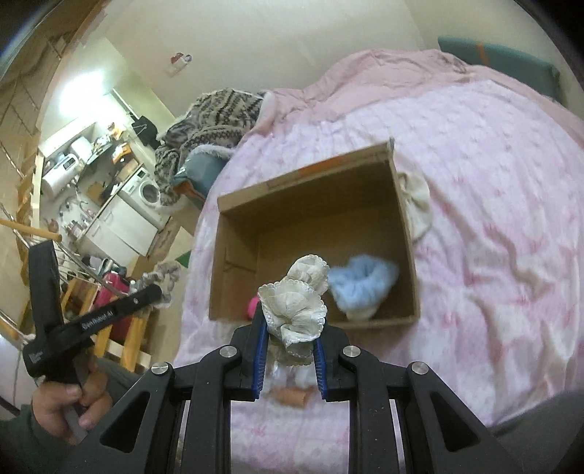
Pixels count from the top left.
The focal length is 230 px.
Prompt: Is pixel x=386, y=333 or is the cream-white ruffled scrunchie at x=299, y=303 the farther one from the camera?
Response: Pixel x=386, y=333.

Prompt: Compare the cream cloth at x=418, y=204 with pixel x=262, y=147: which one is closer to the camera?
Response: The cream cloth at x=418, y=204.

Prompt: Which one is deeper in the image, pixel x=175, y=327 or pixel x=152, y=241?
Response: Pixel x=152, y=241.

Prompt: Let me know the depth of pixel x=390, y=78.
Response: 0.818 m.

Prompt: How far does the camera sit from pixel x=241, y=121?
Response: 0.838 m.

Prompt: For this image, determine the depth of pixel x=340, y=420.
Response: 0.206 m.

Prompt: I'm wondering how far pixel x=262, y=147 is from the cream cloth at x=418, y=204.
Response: 0.671 m.

